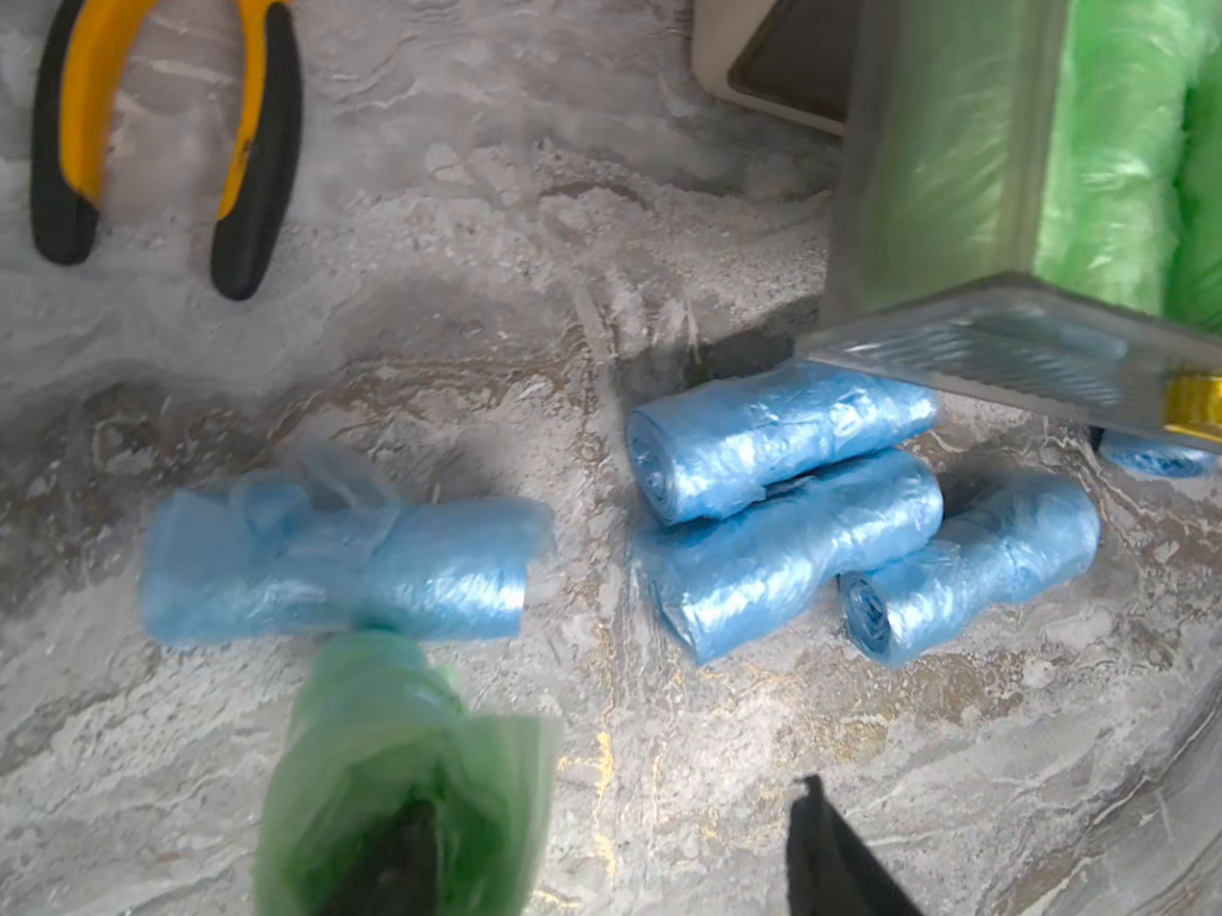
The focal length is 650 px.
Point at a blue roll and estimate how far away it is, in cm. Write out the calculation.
Position in the image: (733, 437)
Opposite edges: (765, 373), (800, 473)
Apparent span = √((800 - 765)² + (473 - 373)²) = 106 px
Physical span ≈ 3.3 cm
Distance from the camera = focal length × physical span / apparent span = 650 × 3.3 / 106 = 20.2 cm
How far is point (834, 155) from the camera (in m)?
0.26
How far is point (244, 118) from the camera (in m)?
0.18
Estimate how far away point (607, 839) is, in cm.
22.3
